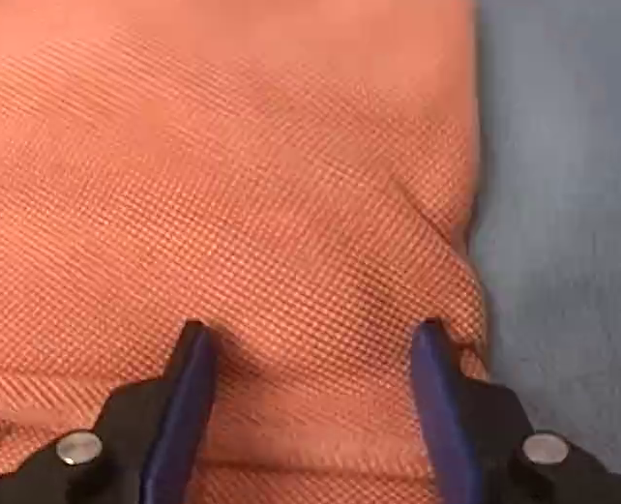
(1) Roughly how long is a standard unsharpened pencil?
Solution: A standard unsharpened pencil is about 19 centimetres long.
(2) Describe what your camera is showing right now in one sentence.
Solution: A piece of textured orange fabric with some creases lies on a blue-grey surface, with the dark fingers of my gripper at the bottom of the view.
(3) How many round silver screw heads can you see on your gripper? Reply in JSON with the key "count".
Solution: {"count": 2}
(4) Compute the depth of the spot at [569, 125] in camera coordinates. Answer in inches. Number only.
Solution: 5.7
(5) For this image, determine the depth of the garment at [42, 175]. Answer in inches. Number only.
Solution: 5.4
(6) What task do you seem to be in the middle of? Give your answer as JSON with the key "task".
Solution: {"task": "handling a piece of cloth, perhaps to fold or straighten it"}
